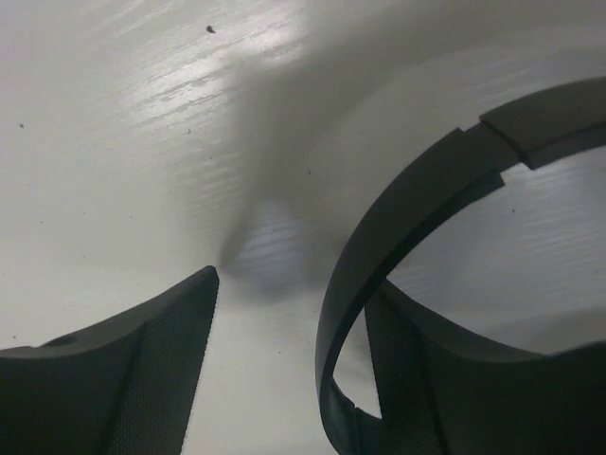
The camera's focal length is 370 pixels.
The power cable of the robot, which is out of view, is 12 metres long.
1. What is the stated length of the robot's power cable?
12 metres
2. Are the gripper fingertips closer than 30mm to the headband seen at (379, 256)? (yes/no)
No
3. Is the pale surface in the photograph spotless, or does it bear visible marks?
The pale surface bears several small dark specks.
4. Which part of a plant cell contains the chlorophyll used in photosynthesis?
The chloroplast
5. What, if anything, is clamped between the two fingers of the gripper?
Nothing is clamped
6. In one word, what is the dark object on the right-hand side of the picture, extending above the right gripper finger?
Band
